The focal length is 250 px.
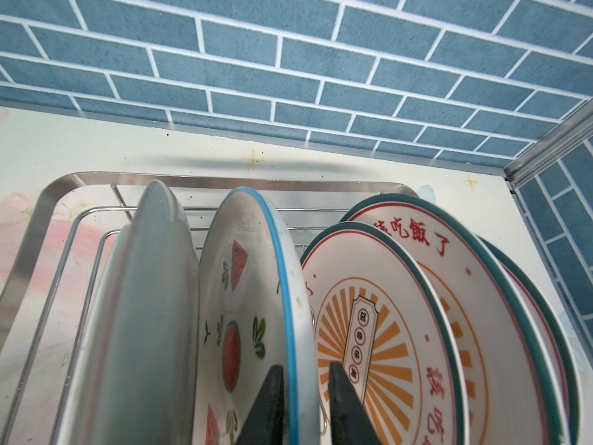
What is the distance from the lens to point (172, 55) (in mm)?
324

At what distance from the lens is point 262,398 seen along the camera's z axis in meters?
0.071

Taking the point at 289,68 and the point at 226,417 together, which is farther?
the point at 289,68

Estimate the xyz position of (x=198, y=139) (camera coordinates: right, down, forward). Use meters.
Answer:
(-0.143, -0.113, 0.377)

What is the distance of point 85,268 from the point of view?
270mm

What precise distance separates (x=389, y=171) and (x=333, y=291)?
0.903 ft

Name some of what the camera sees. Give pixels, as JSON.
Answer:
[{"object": "watermelon plate", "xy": [245, 307]}]

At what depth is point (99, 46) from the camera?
31.6 cm

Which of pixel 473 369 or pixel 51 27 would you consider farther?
pixel 51 27

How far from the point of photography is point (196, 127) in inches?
15.84

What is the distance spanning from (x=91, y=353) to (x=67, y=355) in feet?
0.817

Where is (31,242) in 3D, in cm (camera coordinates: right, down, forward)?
(-17.5, 1.3, 17.0)

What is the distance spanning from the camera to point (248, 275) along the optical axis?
0.151 metres

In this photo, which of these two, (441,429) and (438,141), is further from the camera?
(438,141)

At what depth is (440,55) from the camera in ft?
1.066

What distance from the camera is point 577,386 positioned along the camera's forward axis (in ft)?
0.360

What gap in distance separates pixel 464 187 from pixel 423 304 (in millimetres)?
392

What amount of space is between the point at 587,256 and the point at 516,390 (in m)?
0.484
